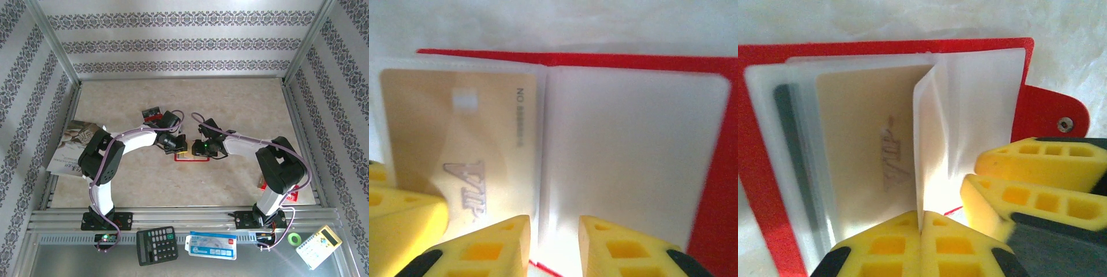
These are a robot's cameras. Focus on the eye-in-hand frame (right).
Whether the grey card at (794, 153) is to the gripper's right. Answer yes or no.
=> No
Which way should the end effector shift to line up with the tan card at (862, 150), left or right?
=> Left
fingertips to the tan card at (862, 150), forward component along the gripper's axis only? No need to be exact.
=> 0.02m
